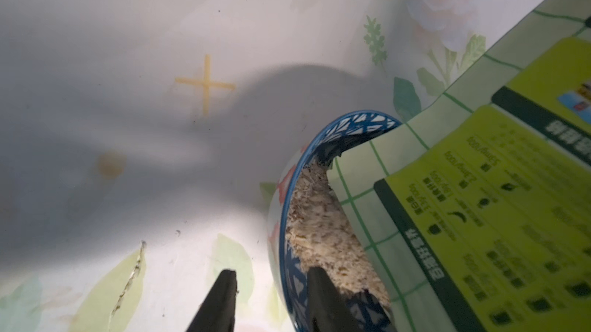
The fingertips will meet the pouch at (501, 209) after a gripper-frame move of 86 millimeters right, 22 millimeters up and 8 millimeters forward.
